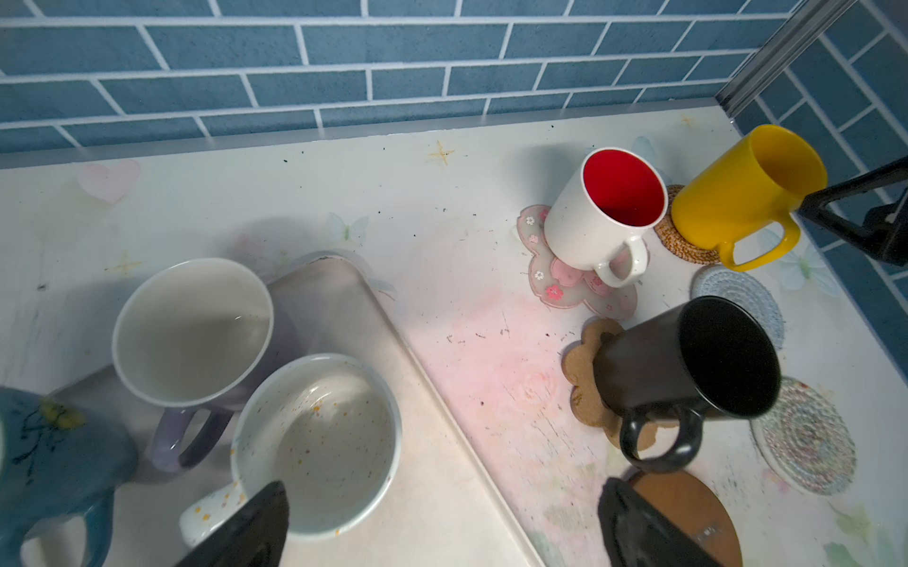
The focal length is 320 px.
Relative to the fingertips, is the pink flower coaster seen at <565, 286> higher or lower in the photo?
The pink flower coaster seen at <565, 286> is higher in the photo.
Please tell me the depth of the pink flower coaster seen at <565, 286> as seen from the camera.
Approximately 33.9 cm.
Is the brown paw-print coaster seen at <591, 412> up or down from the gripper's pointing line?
You'd move down.
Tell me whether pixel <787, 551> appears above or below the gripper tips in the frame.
Pixel <787, 551> appears below the gripper tips in the frame.
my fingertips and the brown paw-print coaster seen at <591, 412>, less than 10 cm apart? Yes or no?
No
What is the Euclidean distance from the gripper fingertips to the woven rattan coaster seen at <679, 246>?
I'd put it at 41.4 cm.
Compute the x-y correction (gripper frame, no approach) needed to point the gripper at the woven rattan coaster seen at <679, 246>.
It's 28.1 cm to the right and 2.8 cm down.
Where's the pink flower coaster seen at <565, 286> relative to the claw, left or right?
I'd say right.
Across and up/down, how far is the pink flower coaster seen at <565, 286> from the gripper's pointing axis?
To center the pink flower coaster seen at <565, 286> on the tool axis, the gripper moves 13.0 cm to the right and 5.2 cm down.
